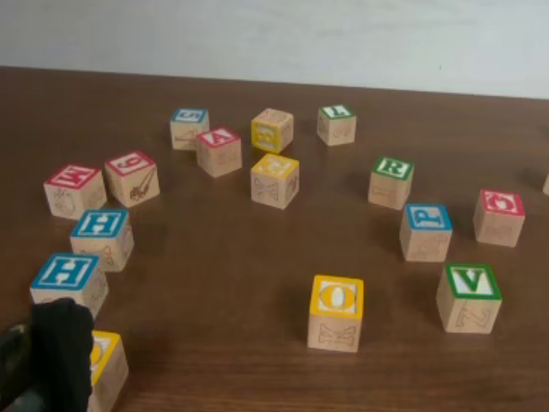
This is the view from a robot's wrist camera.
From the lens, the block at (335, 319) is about 27.9 centimeters away.
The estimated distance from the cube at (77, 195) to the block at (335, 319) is 22.4 centimeters.
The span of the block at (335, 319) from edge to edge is 3.1 centimeters.
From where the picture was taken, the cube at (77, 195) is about 36.8 centimeters away.
